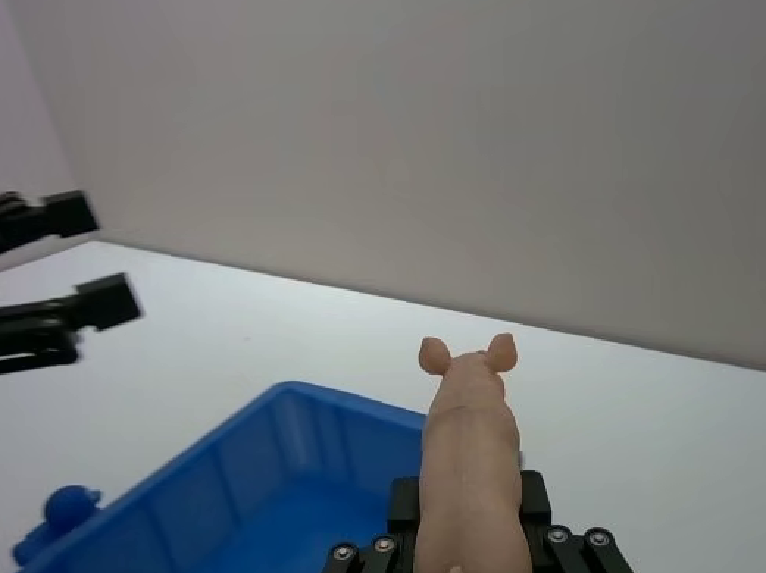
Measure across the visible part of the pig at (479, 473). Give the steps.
Physical span ≈ 2.6 cm
Endpoints: (421, 476), (519, 472)
Apparent span = √((519 - 421)² + (476 - 472)²) = 98 px
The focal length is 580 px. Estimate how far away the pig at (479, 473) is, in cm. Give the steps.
Distance from the camera = focal length · physical span / apparent span = 580 · 2.6 / 98 = 15.4 cm
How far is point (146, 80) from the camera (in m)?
0.673
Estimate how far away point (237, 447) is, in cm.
35.2
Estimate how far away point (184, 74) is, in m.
0.643
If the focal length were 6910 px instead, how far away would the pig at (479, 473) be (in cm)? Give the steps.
Distance from the camera = focal length · physical span / apparent span = 6910 · 2.6 / 98 = 183.3 cm
